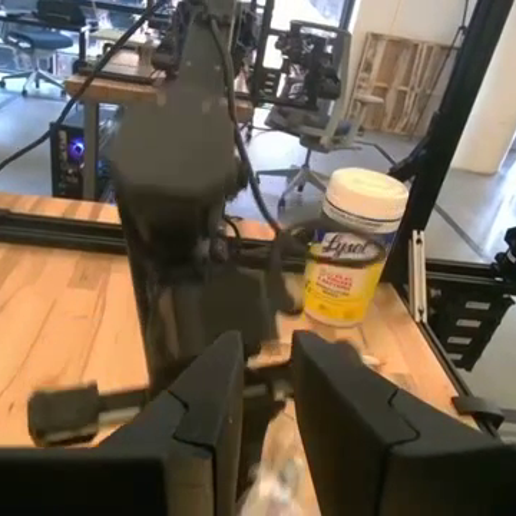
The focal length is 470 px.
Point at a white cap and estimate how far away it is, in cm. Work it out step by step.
Location: (366, 192)
Edge pixels: (328, 184), (405, 203)
Span in the image = sqrt((405 - 328)^2 + (203 - 184)^2) = 79 px
Physical span: about 10.2 cm
Distance = focal length * physical span / span in the image = 470 * 10.2 / 79 = 60.7 cm
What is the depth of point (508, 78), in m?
4.160
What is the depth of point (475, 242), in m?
3.182
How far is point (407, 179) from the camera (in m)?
0.737
